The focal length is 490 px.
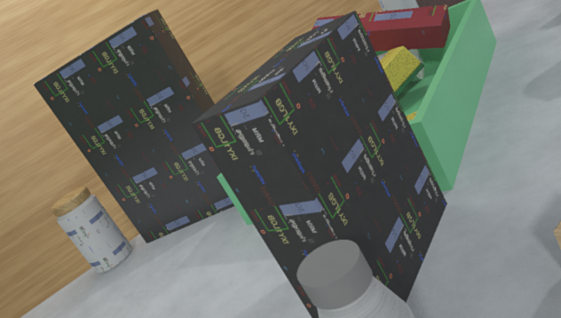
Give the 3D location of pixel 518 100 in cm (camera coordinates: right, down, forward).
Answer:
(25.9, -6.3, 55.3)

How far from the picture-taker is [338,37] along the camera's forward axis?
14.25 inches

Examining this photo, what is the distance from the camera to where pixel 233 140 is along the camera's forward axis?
31.2cm

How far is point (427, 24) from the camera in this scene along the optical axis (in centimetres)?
67.1

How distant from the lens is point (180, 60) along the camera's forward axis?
64.6 cm

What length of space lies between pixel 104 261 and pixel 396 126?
1.628 ft

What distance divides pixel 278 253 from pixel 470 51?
0.409 meters

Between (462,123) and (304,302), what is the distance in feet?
0.907

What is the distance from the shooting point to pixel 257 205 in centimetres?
33.7

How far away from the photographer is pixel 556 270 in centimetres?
32.8

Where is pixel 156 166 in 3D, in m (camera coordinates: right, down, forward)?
(-0.175, 0.011, 0.683)

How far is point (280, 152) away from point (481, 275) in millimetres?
175

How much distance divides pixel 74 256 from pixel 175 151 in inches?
19.03

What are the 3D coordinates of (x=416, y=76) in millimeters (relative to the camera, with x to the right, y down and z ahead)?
(201, -122, 742)

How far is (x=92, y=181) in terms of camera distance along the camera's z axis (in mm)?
995

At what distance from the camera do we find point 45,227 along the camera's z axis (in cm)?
96.8

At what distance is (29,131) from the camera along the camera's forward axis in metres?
0.935
